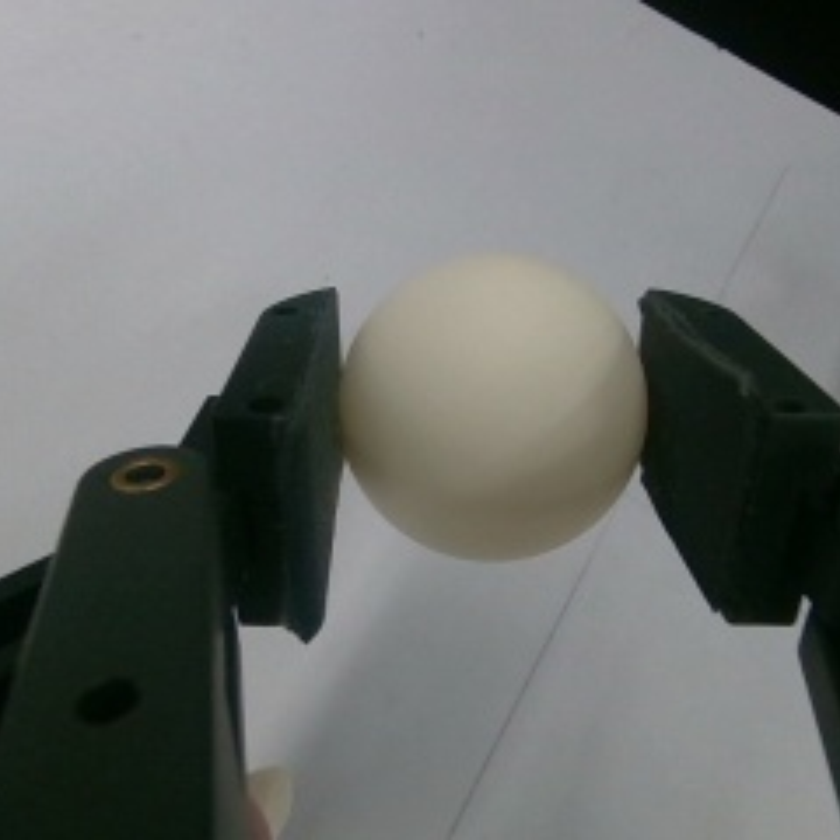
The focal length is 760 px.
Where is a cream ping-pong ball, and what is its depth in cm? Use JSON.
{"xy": [495, 386], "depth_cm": 9.5}
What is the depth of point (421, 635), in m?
0.171
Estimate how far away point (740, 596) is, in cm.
8.8
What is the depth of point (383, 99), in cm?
26.9
